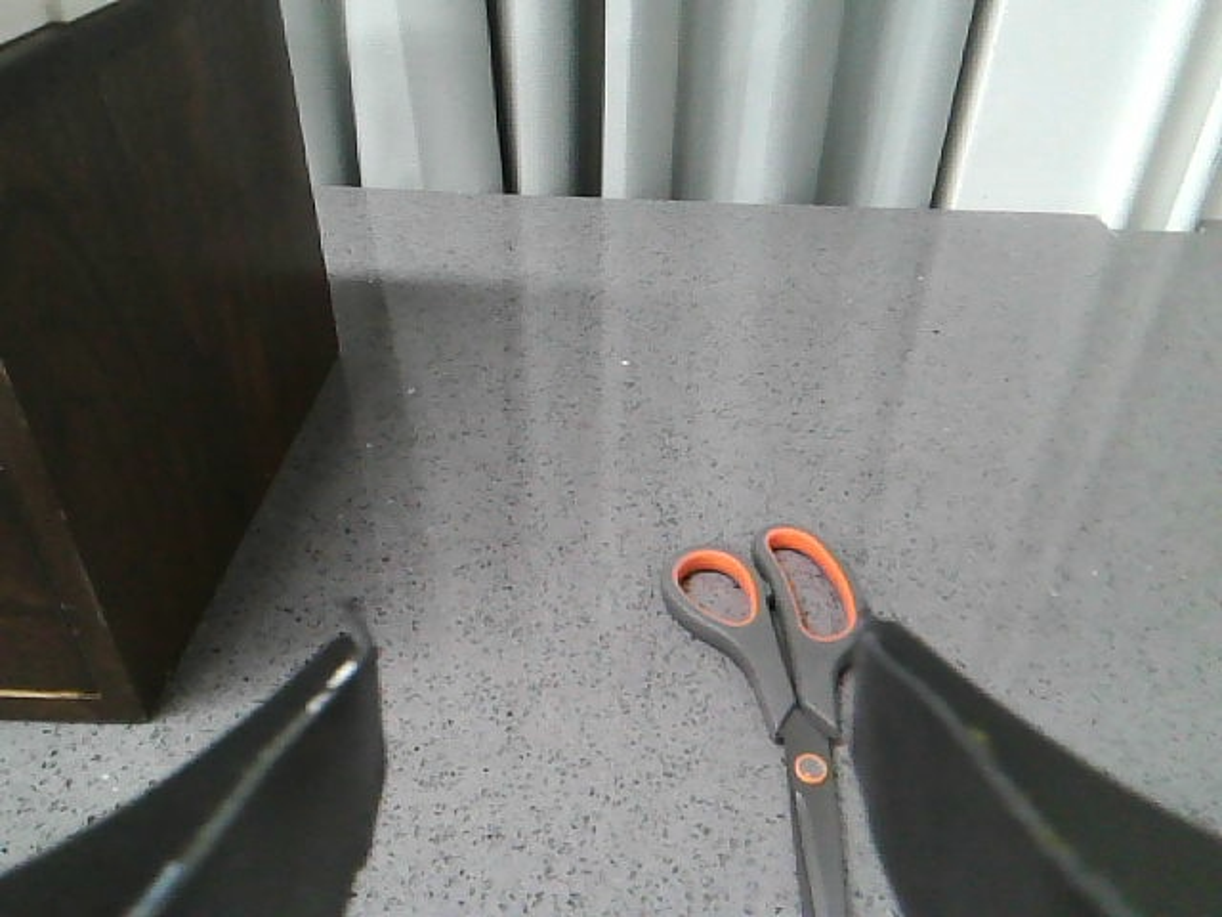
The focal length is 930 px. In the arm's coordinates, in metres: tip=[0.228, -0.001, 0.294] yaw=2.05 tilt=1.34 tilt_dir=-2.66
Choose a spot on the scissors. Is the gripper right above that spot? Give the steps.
Scissors: at (791, 660)
Going straight down, the gripper lands: below the image
Gap right in the image ~ 0.064 m
Gap up in the image ~ 0.160 m
Image right, in the arm's axes = (cos(yaw), sin(yaw)) = (cos(2.05), sin(2.05)) = (-0.461, 0.887)
Image up, in the arm's axes = (-sin(yaw), cos(yaw)) = (-0.887, -0.461)
Move = gap right * image right + gap up * image up = 0.064 * (-0.461, 0.887) + 0.160 * (-0.887, -0.461) = (-0.171, -0.017) m
Goal = tip + move = (0.228, -0.001) + (-0.171, -0.017) = (0.057, -0.018) m
Distance to move = sqrt((-0.171)**2 + (-0.017)**2) = 0.172 m
Lined up (within 0.02 m)? 0.172 >= 0.02, so no
